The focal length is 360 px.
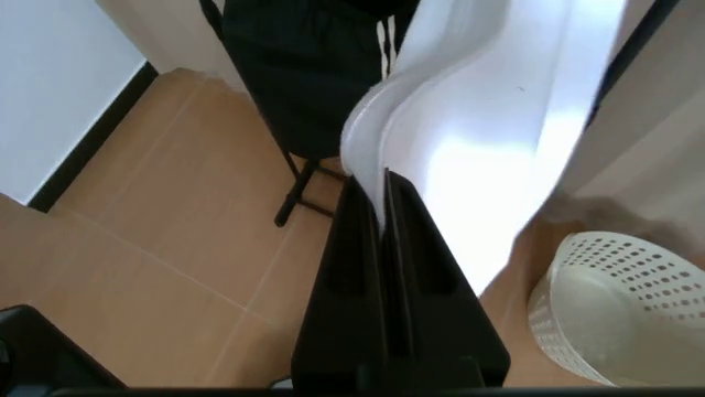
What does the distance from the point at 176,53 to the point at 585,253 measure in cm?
177.8

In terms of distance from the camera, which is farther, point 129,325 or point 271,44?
point 129,325

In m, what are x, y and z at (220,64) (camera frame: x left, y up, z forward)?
(0.561, 0.580, 1.554)

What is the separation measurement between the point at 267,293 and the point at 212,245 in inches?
12.40

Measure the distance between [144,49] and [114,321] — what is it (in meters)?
1.21

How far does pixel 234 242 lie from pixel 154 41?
962mm

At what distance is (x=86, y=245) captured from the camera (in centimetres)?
149.6

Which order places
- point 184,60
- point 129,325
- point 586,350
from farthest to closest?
point 184,60
point 129,325
point 586,350

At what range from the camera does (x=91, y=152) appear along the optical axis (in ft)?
5.47

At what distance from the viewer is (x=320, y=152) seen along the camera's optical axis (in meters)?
0.80

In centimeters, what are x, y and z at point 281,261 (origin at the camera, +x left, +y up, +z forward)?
(26.6, -24.3, 139.1)

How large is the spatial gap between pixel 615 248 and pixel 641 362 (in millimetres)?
337

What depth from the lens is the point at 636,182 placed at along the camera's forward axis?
999 millimetres

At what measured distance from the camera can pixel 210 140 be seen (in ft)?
5.47

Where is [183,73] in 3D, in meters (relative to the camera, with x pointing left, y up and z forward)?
(0.875, 0.656, 1.879)

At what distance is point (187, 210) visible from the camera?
5.001 feet

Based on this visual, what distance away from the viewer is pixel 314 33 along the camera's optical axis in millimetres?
503

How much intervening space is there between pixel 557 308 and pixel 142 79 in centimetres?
201.1

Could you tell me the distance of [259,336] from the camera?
4.196 feet

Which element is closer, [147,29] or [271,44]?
[271,44]

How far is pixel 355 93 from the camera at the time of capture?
614mm

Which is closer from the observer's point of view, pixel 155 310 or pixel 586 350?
pixel 586 350

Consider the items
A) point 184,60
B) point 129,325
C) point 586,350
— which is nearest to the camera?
point 586,350
